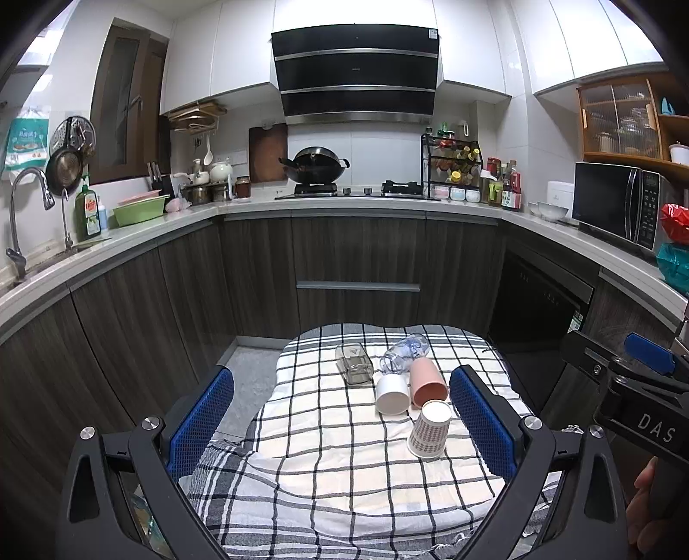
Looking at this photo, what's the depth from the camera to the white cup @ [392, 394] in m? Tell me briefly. About 0.463 m from the camera.
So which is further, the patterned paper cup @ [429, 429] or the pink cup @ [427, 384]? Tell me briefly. The pink cup, by depth.
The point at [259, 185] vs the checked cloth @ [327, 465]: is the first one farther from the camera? yes
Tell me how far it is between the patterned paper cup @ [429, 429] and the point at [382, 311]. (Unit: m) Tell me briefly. Close to 0.934 m.
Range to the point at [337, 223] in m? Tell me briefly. Its depth is about 1.128 m.
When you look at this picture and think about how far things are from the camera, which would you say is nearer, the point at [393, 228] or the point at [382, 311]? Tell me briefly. The point at [393, 228] sits closer.
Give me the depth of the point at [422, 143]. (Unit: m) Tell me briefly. Maybe 1.398 m.
